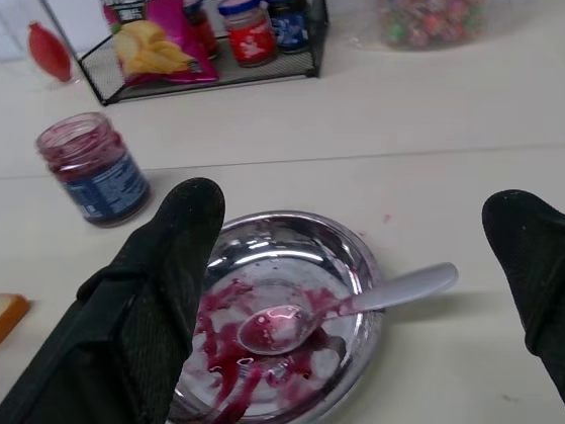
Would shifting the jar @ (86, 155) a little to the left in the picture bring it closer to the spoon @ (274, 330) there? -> no
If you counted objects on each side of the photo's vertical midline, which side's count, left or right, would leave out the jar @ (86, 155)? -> right
